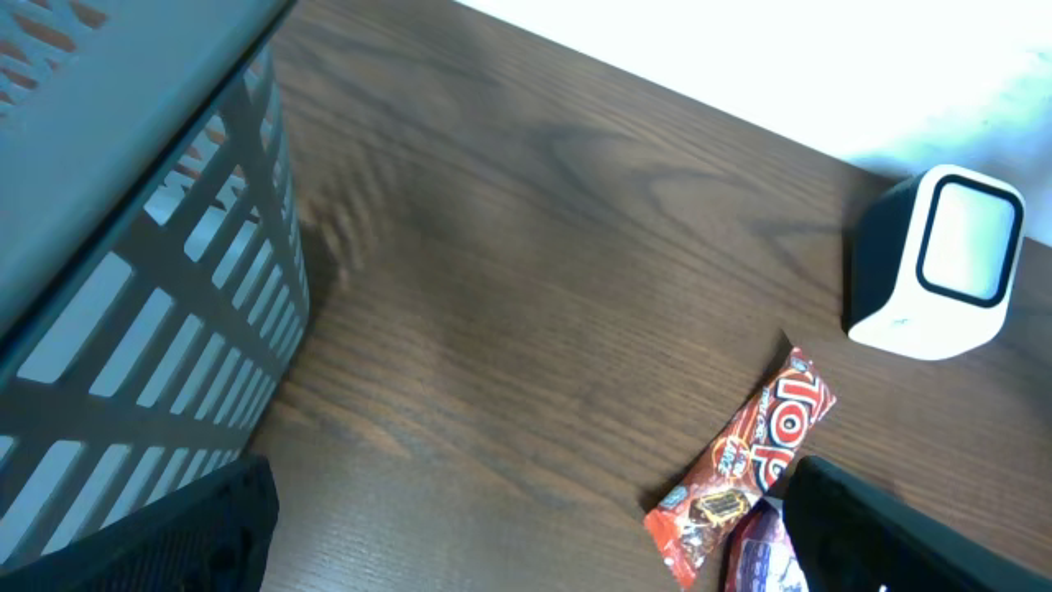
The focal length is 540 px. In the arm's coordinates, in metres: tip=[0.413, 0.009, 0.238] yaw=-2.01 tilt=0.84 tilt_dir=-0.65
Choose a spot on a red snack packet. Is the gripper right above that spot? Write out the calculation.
Red snack packet: pixel (747, 457)
Spot straight below the gripper: (435, 493)
Offset right in the picture: about 0.198 m
Offset up in the picture: about 0.023 m
Picture right, in the arm's axes = (cos(yaw), sin(yaw)) = (cos(-2.01), sin(-2.01)) = (-0.425, -0.905)
Picture up, in the arm's axes = (-sin(yaw), cos(yaw)) = (0.905, -0.425)
Move = offset right * picture right + offset up * picture up = 0.198 * (-0.425, -0.905) + 0.023 * (0.905, -0.425) = (-0.063, -0.189) m
Target = tip + move = (0.413, 0.009) + (-0.063, -0.189) = (0.350, -0.180) m
Length of the move = sqrt((-0.063)^2 + (-0.189)^2) = 0.199 m
Lined up (within 0.02 m)? 0.199 >= 0.02, so no
